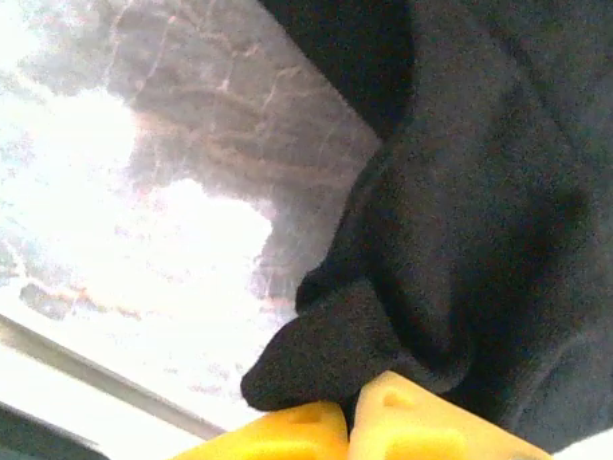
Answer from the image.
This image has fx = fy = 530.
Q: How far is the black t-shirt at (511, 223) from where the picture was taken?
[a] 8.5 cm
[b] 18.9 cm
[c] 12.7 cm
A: c
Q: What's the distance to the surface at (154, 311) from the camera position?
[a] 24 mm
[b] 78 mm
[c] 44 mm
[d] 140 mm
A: d
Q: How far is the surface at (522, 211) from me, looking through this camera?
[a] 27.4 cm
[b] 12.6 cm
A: b
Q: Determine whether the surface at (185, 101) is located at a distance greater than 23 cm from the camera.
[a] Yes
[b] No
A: b
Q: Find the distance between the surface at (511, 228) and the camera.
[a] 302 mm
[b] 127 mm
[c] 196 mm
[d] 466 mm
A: b
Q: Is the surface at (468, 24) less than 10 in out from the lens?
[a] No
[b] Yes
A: b
